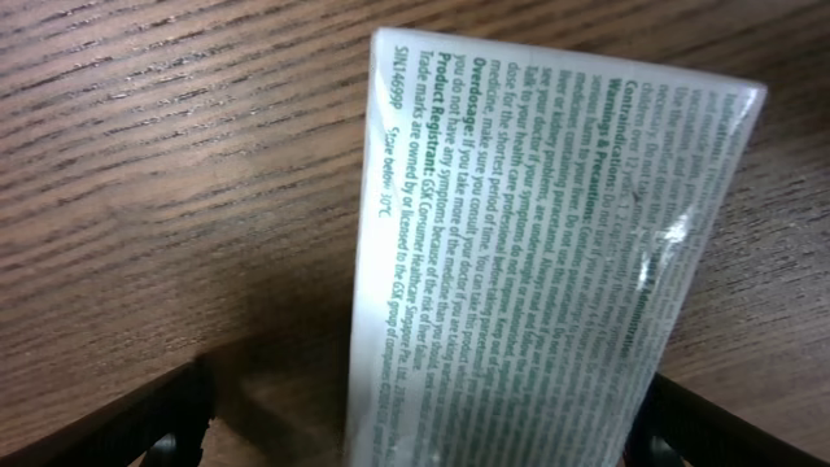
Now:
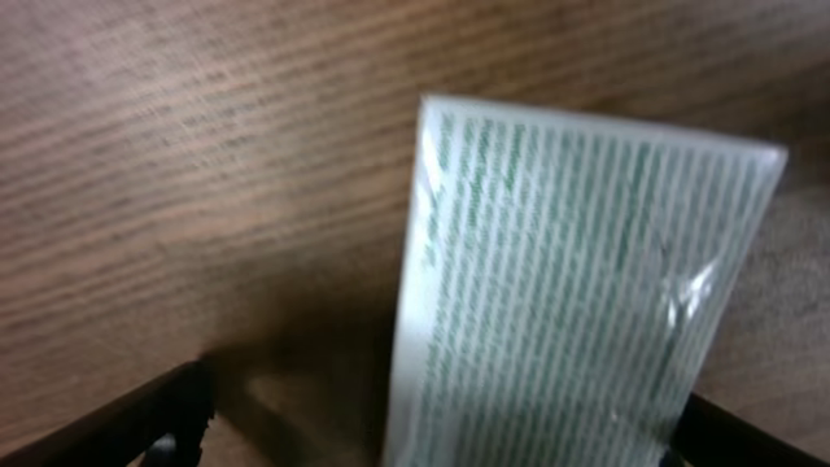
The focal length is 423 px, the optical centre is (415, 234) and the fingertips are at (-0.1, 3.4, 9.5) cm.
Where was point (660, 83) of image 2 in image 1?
[637, 27]
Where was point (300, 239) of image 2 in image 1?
[261, 200]
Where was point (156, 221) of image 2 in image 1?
[104, 183]
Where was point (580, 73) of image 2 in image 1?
[552, 16]
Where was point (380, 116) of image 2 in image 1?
[340, 65]
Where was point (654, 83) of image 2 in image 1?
[630, 27]
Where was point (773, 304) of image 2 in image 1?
[752, 263]
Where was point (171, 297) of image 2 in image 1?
[127, 266]
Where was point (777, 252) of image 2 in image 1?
[756, 209]
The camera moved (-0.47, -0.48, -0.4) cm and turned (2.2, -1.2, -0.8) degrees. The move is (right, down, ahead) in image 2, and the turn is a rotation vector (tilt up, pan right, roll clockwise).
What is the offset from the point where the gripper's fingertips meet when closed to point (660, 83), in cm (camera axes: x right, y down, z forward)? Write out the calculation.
Match in image 1: (637, 27)
Lens distortion: small
With the camera's turn undone = (637, 27) rotated by (-2.2, 1.2, 0.8) degrees = (647, 48)
Disparity in y = 48 - 83 = -35 px
Pixels from centre = 48 - 234 = -186 px
Depth = (focal length × move down - pixels from centre × move ahead) / disparity = (423 × (-0.48) - (-186) × (-0.4)) / (-35) = (-203.04 - 74.4) / (-35) = -277.44 / (-35) = 7.9 cm
Right of the camera = (x - centre x) × depth / focal length = (660 - 415) × 7.9 / 423 = 4.6 cm
Down from the camera = (y - centre y) × depth / focal length = (83 - 234) × 7.9 / 423 = -2.8 cm
From the fingertips = (right, down, depth) - fingertips = (4.6, -2.8, 7.9) - (-0.1, 3.4, 9.5) = (4.7, -6.2, -1.6) cm
Would closing now pinch that exact spot? no
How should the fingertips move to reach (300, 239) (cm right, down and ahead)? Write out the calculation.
Match in image 1: (261, 200)
Lens distortion: small
With the camera's turn undone = (261, 200) rotated by (-2.2, 1.2, 0.8) degrees = (272, 214)
Disparity in x = 272 - 300 = -28 px
Pixels from centre = 272 - 415 = -143 px
Depth = (focal length × move right - pixels from centre × move ahead) / disparity = (423 × (-0.47) - (-143) × (-0.4)) / (-28) = (-198.81 - 57.2) / (-28) = -256.01 / (-28) = 9.1 cm
Right of the camera = (x - centre x) × depth / focal length = (300 - 415) × 9.1 / 423 = -2.5 cm
Down from the camera = (y - centre y) × depth / focal length = (239 - 234) × 9.1 / 423 = 0.1 cm
From the fingertips = (right, down, depth) - fingertips = (-2.5, 0.1, 9.1) - (-0.1, 3.4, 9.5) = (-2.4, -3.3, -0.4) cm
Would closing now pinch that exact spot? no
